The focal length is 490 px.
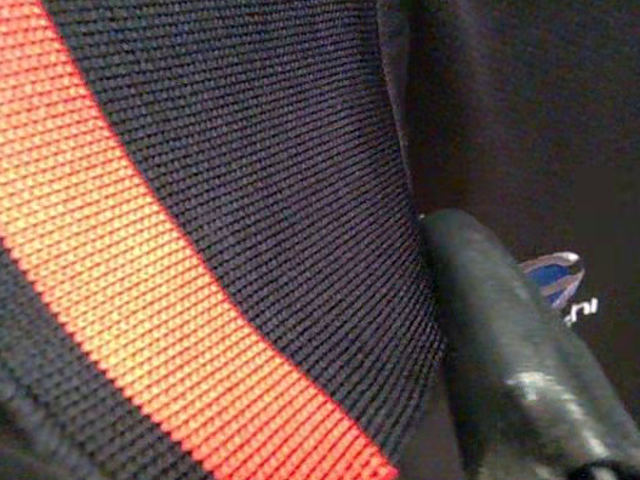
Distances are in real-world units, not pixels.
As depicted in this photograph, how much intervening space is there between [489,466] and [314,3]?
7.9 centimetres

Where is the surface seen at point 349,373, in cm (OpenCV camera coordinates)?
(0.4, 1.9, 7.0)

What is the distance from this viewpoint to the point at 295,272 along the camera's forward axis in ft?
0.236

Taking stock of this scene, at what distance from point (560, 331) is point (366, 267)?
0.092 feet

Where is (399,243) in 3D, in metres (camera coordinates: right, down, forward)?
(0.013, 0.000, 0.076)

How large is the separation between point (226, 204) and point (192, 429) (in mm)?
32

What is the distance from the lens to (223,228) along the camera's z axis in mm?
75

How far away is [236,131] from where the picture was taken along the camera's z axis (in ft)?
0.232

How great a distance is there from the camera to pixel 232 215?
77mm

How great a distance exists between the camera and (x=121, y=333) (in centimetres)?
6.6

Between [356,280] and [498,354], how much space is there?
22mm

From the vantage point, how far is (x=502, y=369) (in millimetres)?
66

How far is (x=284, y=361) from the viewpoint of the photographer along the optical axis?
0.071 m

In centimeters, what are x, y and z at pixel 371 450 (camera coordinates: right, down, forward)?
(0.7, 2.6, 6.2)

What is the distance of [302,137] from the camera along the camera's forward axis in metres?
0.075

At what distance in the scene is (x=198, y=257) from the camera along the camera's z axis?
0.238 ft

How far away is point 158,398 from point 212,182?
3.1 cm

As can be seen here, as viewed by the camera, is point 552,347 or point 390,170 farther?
point 390,170

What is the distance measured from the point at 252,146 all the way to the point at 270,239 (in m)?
0.014
